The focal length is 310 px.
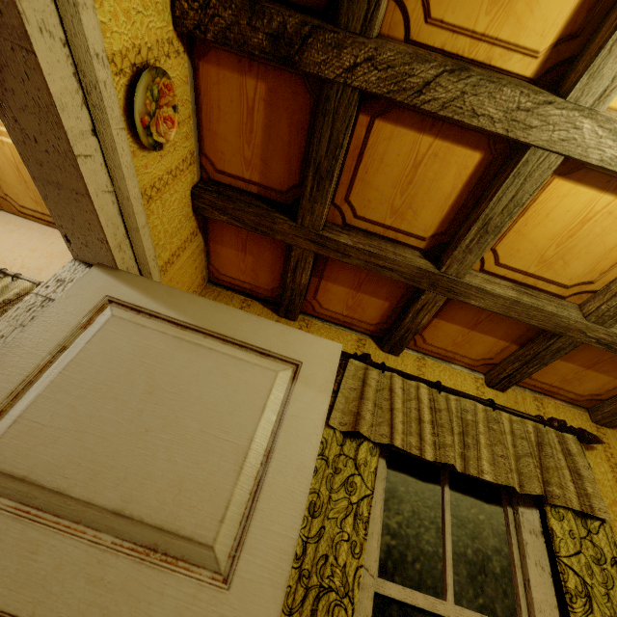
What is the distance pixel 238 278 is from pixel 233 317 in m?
1.16

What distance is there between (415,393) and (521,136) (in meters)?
1.49

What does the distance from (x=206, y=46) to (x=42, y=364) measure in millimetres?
1437

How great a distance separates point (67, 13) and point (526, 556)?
2.97 meters

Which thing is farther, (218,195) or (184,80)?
(218,195)

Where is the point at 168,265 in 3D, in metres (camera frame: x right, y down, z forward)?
(-0.82, -0.25, 1.80)

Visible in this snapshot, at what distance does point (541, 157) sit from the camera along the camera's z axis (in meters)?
1.23

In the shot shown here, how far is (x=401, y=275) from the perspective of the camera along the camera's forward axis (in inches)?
71.4

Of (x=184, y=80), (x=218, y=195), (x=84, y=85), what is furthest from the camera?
(x=218, y=195)

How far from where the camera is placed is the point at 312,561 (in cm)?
144

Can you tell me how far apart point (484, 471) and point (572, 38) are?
80.0 inches

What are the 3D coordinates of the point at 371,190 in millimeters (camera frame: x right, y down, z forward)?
(331, -619, 1618)

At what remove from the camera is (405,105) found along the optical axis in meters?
1.31

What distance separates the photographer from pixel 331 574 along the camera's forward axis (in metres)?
1.41

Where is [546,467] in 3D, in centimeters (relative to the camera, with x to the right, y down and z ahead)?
(148, 99, 192)

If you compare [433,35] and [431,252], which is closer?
[433,35]

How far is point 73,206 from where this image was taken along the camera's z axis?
1.12 meters

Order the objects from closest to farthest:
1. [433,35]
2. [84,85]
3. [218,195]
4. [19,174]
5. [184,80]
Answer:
[84,85] < [433,35] < [184,80] < [218,195] < [19,174]

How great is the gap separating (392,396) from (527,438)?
91cm

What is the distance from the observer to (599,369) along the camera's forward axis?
83.4 inches

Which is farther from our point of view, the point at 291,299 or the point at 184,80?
the point at 291,299

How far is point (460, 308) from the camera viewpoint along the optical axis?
2.04 m

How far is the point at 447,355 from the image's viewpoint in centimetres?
241
